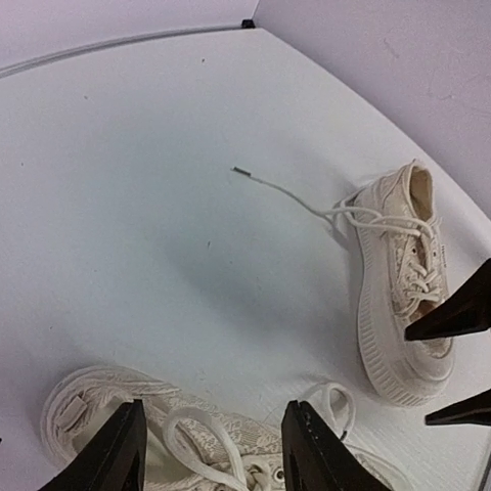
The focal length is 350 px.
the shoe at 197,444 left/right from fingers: left by 10 millimetres
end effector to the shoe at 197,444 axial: 25 millimetres
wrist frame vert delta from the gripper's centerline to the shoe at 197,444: down by 60 millimetres
